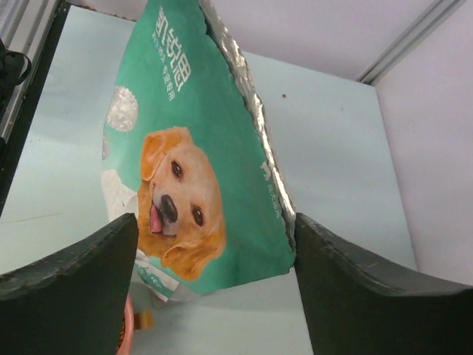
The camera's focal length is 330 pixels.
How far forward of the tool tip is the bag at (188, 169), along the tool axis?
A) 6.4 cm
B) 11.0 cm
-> A)
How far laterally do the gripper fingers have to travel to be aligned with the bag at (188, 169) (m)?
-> left: 0.017 m
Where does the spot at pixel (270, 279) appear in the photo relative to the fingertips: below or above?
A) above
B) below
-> B)
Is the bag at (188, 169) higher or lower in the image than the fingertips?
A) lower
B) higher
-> B)
